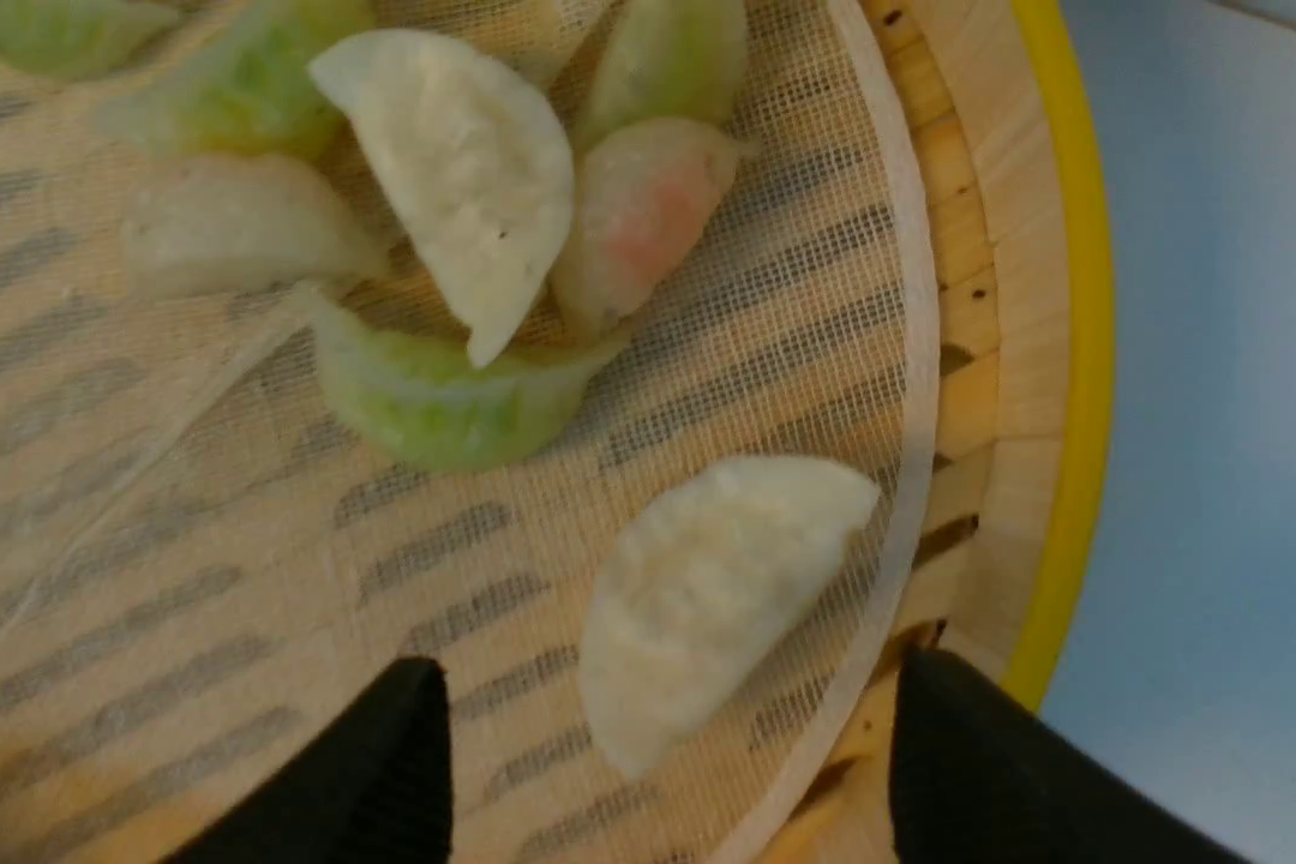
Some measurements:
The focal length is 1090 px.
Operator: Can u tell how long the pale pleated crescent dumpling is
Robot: 0.063 meters
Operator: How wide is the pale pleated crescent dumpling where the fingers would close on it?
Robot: 0.034 meters
